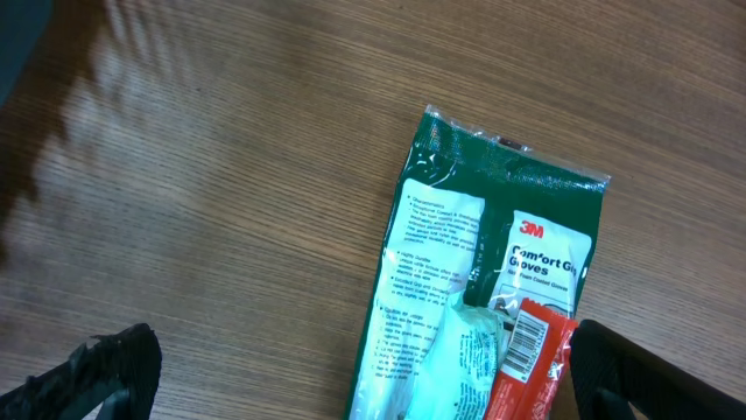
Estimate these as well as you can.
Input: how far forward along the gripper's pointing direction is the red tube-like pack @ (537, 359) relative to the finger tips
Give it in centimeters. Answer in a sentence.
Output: In the pointing direction, the distance still to close between the jaws and the red tube-like pack @ (537, 359) is 6.4 centimeters.
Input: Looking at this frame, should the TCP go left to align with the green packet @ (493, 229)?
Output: No
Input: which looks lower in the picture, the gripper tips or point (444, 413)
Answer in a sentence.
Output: Point (444, 413) is lower in the picture.
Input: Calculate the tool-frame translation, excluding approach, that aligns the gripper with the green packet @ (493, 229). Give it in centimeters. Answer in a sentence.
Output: To center the green packet @ (493, 229) on the tool axis, the gripper moves 7.3 centimeters right and 3.9 centimeters down.
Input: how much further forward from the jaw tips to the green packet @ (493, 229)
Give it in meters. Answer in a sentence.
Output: The green packet @ (493, 229) lies ahead of the gripper tips, along the gripper axis, by 0.131 meters.
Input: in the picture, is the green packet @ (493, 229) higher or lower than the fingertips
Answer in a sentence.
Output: In the picture, the green packet @ (493, 229) appears higher than the fingertips.
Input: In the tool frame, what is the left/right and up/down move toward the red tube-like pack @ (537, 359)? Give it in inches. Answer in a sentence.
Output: In gripper coordinates, pointing the fingers straight at the red tube-like pack @ (537, 359) calls for a shift of 3.2 inches right and 3.0 inches down.
